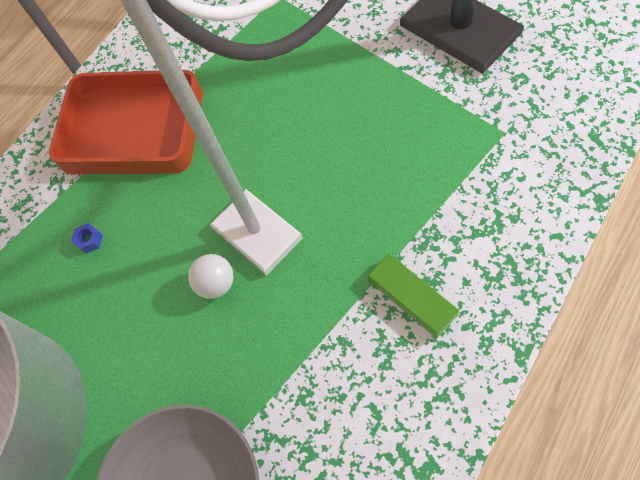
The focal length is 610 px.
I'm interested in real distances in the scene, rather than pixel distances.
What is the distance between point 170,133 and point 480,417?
1.446ft

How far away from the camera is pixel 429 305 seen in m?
0.551

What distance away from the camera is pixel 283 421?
0.544 metres

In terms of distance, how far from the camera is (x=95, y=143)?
0.691 meters

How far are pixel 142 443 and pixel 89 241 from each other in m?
0.217

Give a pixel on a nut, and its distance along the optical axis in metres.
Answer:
(82, 234), 0.640 metres

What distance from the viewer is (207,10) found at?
37.8 cm

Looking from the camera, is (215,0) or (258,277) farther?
(215,0)

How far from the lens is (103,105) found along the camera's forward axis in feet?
2.336

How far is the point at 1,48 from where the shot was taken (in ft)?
5.406

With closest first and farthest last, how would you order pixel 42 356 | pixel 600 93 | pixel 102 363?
pixel 42 356 < pixel 102 363 < pixel 600 93

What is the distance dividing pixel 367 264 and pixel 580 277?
0.762 m

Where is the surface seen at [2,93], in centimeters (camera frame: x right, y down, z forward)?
(-82.7, -38.2, 158.1)

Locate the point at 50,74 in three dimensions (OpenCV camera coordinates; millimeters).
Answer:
(-705, -433, 1587)

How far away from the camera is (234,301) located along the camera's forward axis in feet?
1.952

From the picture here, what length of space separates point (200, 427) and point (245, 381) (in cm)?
5.7

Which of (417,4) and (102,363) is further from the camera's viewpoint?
(417,4)

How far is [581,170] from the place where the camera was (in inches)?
23.89

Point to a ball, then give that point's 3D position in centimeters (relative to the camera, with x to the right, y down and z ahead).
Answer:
(210,276), at (-10.2, 3.4, 56.4)
